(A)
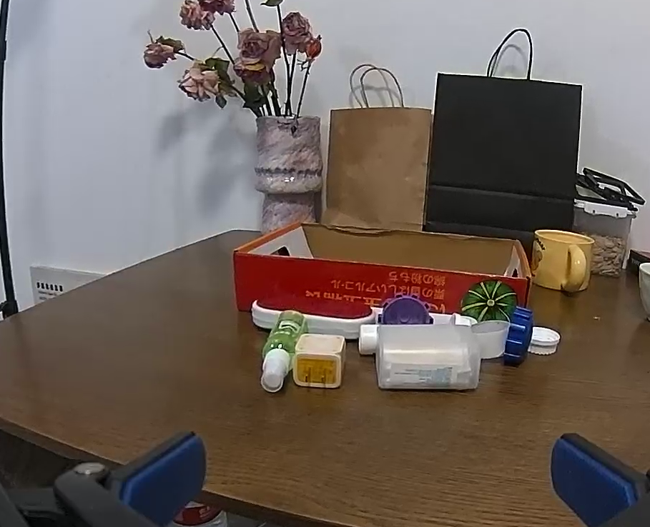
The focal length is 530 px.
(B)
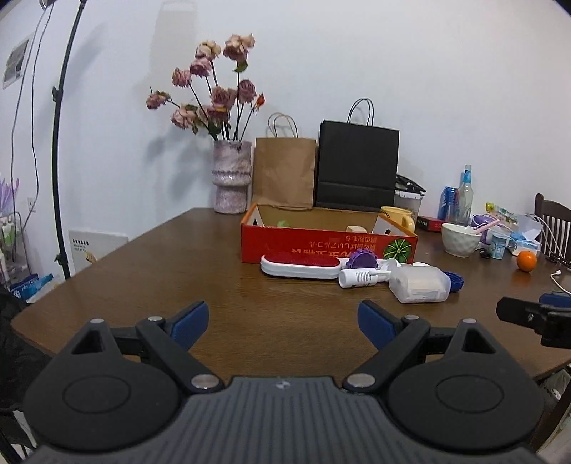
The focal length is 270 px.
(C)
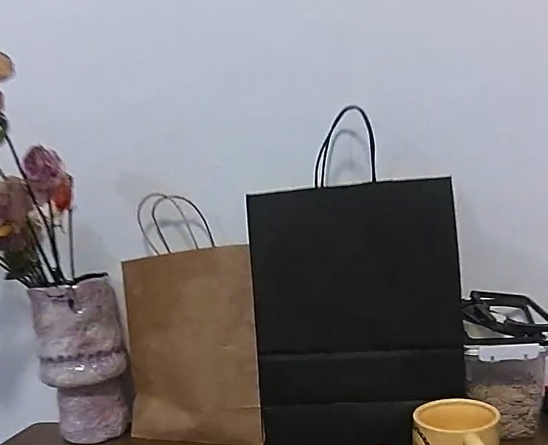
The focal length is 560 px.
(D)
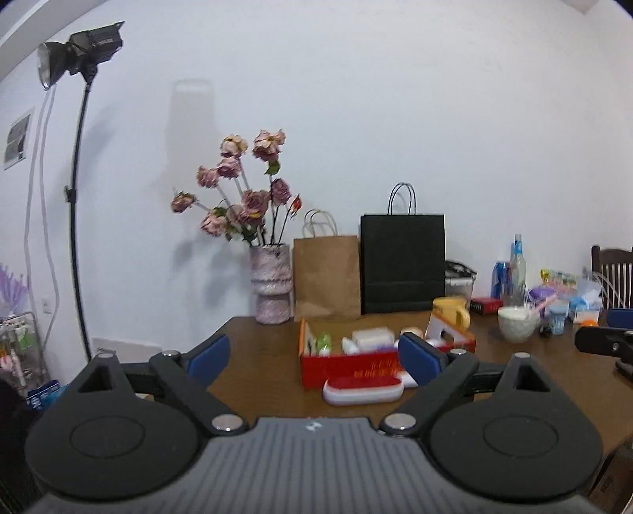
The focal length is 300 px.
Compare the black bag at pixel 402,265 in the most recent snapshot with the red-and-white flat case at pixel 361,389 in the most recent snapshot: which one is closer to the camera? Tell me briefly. The red-and-white flat case, I think.
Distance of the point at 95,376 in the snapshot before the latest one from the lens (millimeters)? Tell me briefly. I'd say 740 millimetres.
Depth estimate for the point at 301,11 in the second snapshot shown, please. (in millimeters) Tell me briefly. 741 millimetres.
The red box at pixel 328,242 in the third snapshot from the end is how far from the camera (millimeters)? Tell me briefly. It's roughly 462 millimetres from the lens.
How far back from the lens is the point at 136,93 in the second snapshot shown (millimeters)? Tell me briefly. 862 millimetres or so.
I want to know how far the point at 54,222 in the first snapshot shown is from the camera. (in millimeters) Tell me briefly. Approximately 1419 millimetres.
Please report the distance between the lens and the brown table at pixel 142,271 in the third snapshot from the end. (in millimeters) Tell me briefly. Somewhere near 406 millimetres.
